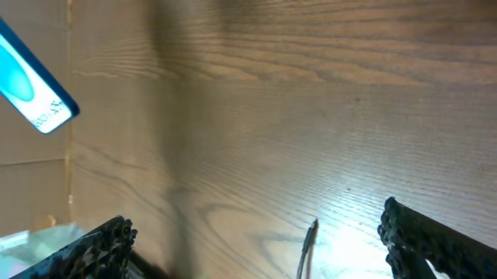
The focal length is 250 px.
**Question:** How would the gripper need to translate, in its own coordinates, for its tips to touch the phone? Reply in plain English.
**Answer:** Move the gripper 170 millimetres left, 24 millimetres up and 122 millimetres forward.

